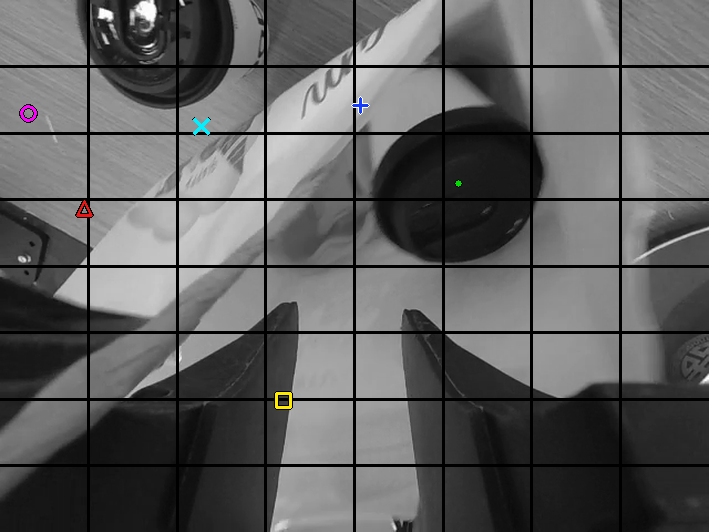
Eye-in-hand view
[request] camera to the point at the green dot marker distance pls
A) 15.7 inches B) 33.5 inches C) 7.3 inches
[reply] C
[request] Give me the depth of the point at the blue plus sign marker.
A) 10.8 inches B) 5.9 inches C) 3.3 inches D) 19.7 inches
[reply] B
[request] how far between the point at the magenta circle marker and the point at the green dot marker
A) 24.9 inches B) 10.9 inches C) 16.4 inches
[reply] C
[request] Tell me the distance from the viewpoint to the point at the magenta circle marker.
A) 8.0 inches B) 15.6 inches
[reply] B
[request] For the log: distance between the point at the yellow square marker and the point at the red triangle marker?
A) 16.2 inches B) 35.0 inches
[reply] A
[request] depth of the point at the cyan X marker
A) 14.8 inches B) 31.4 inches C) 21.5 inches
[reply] A
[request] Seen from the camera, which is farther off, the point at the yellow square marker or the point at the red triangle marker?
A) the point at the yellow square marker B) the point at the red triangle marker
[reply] B
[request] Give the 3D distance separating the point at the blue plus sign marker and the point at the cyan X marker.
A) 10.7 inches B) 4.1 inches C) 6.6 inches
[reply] A
